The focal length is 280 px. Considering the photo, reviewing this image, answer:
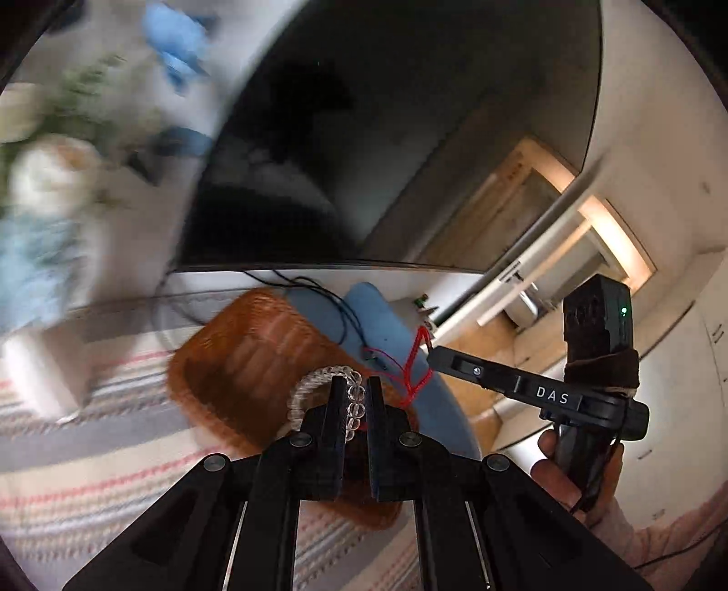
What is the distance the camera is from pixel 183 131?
0.168 m

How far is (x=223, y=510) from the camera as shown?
5.1 cm

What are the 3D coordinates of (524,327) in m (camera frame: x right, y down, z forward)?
(2.479, 0.262, 3.670)

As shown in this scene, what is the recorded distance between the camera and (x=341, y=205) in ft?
0.806

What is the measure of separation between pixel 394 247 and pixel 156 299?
0.330 meters

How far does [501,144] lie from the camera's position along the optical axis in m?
0.295

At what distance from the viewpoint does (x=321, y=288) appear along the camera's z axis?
0.546m

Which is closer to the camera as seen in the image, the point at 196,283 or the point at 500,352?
the point at 196,283

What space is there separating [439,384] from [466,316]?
4.605 feet

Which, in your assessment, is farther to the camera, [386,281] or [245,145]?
[386,281]

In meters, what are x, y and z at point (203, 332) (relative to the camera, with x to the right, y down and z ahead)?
(-0.158, 0.023, 0.256)

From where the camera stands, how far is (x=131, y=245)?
231 millimetres

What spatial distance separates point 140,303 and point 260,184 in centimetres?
24.6

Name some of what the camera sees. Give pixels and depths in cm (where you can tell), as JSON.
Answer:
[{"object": "clear bead bracelet", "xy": [314, 385]}, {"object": "large dark TV screen", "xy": [364, 136], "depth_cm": 18.9}, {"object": "red cord", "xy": [416, 368]}, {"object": "brown woven basket", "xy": [246, 359], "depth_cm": 32.5}, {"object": "striped cloth", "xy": [90, 455]}]

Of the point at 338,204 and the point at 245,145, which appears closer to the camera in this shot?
the point at 245,145

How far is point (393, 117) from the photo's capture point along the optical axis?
186 millimetres

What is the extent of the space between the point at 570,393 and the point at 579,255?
4.331 meters

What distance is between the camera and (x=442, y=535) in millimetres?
43
